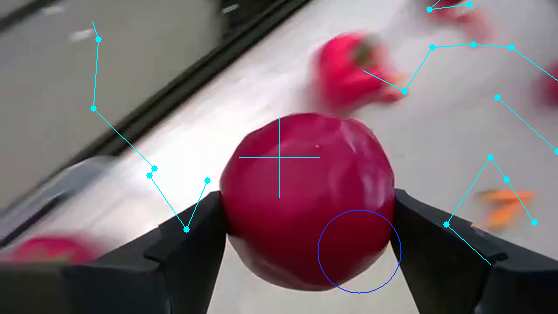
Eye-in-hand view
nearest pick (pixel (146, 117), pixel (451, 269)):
pixel (451, 269)
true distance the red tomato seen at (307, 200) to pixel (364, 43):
24.6 centimeters
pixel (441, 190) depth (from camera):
33.3 centimeters
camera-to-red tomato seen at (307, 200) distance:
8.2 centimeters
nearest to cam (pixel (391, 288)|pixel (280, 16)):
pixel (391, 288)
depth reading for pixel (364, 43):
27.9 centimeters
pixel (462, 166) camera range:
34.7 centimeters
